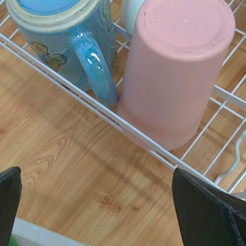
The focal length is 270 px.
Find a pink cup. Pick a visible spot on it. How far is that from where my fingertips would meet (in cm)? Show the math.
Where the fingertips would meet: pixel (96, 177), depth ≈ 14.9 cm
Pink cup: pixel (174, 60), depth ≈ 16.2 cm
Ahead = object depth - fingertip depth = 16.2 - 14.9 = 1.3 cm
Right of the fingertips ≈ 4.7 cm
Down from the fingertips ≈ -6.9 cm
Total distance = sqrt(ahead^2 + right^2 + down^2) = sqrt(1.3^2 + 4.7^2 + (-6.9)^2) = 8.4 cm
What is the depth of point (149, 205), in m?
0.314
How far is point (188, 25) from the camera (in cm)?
16.5
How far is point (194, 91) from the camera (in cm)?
18.7
